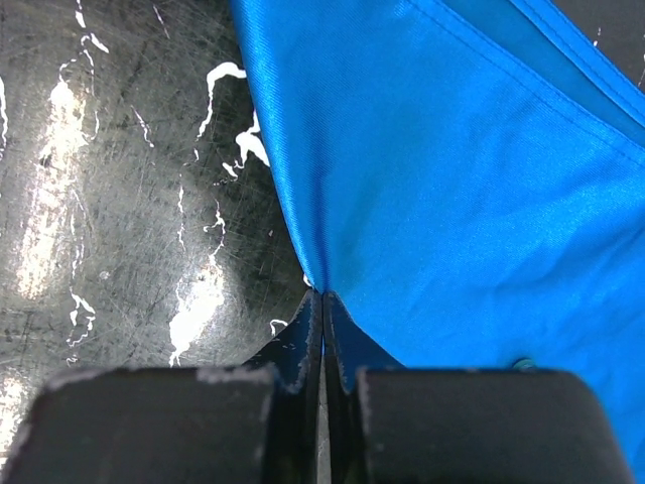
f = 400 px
Find how much deeper pixel [247, 340] is than pixel [196, 57] in this image. Answer in a sentence.

The depth of pixel [247, 340] exceeds that of pixel [196, 57] by 3.7 cm.

The napkin near [454, 182] is how far from the camera? Answer in a sentence.

The camera sees the napkin near [454, 182] at a depth of 14.0 cm.

What's the distance to pixel [172, 191] from the camera position? Tell me briefly.

The range from the camera to pixel [172, 191] is 13.0 cm.

Let me know the depth of pixel [54, 198]. Answer in a sentence.

The estimated depth of pixel [54, 198] from the camera is 12.5 cm.

how far away is the napkin near [454, 182] from pixel [16, 413]
Answer in a sentence.

Going straight from pixel [16, 413] to the napkin near [454, 182] covers 18.8 cm.

Are the camera and pixel [16, 413] separated by more than 8 cm? Yes or no?

Yes

I need to know if pixel [18, 352] is closer than 30 cm to the camera. Yes or no?

Yes

what depth is pixel [123, 272] at
Answer in a sentence.

The distance from the camera to pixel [123, 272] comes out to 13.7 cm.

